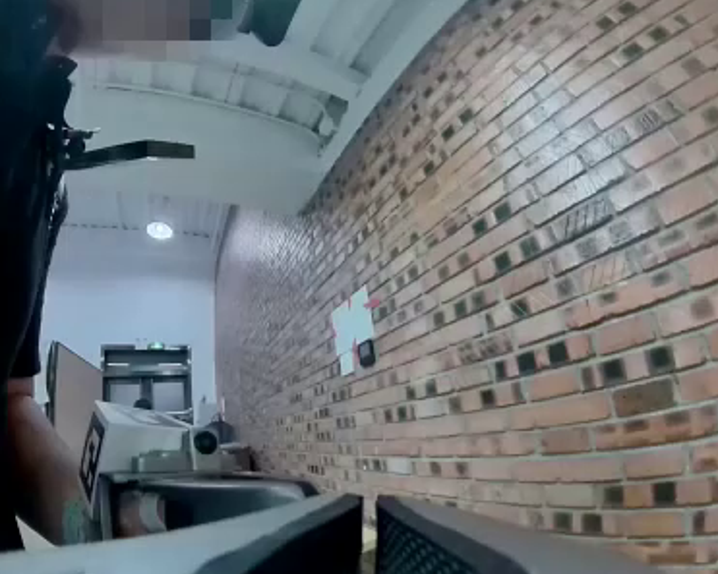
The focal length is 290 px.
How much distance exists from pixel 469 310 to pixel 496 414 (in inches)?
11.00

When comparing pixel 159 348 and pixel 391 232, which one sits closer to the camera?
pixel 391 232

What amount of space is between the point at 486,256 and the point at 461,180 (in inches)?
10.05

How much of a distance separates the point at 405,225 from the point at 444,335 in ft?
1.37

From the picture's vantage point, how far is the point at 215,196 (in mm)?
1672

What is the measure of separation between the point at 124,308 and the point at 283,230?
4744 mm

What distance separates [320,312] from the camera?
1.49m

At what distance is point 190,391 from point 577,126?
6.04 metres

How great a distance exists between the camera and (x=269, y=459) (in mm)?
2035

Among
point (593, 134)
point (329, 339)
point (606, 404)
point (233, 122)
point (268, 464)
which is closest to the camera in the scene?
point (606, 404)

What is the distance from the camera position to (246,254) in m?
3.21

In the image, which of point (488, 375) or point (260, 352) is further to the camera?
point (260, 352)

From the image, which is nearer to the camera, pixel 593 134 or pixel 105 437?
pixel 105 437

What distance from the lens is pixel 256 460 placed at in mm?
2415

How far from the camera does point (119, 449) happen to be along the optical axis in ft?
0.46

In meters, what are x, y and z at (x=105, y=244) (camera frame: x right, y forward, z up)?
(-5.043, 4.935, 1.095)

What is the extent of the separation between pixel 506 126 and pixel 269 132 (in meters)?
1.47

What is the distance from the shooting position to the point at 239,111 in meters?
1.75

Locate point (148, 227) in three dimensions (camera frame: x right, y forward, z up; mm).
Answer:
(-3896, 4898, 1273)

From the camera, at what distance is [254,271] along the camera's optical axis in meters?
2.81

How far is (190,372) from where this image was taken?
4889 millimetres

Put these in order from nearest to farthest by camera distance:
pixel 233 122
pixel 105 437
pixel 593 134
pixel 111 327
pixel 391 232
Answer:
1. pixel 105 437
2. pixel 593 134
3. pixel 391 232
4. pixel 233 122
5. pixel 111 327

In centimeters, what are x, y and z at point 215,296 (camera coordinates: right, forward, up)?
(-291.6, 568.2, -11.7)
